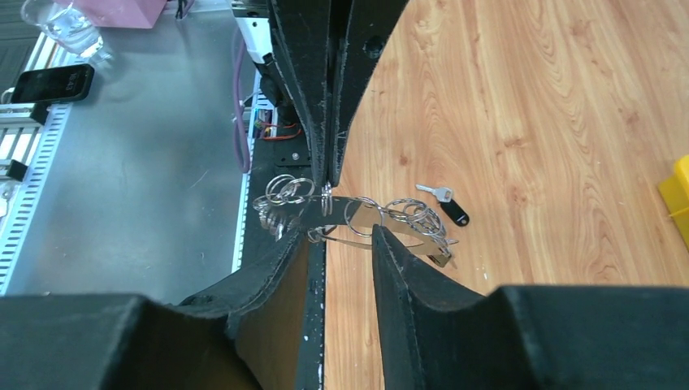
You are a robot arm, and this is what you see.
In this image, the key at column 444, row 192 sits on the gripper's right.
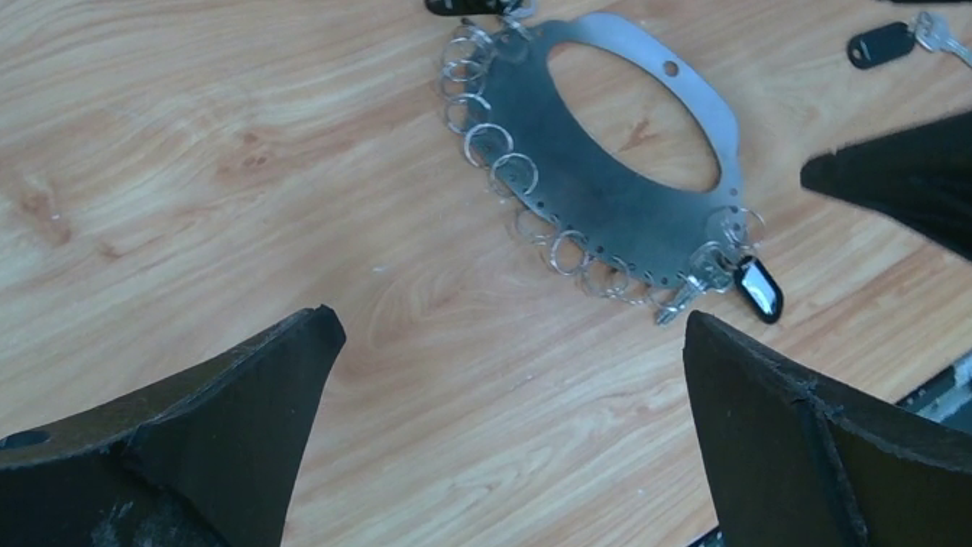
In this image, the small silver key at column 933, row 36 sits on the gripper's right.
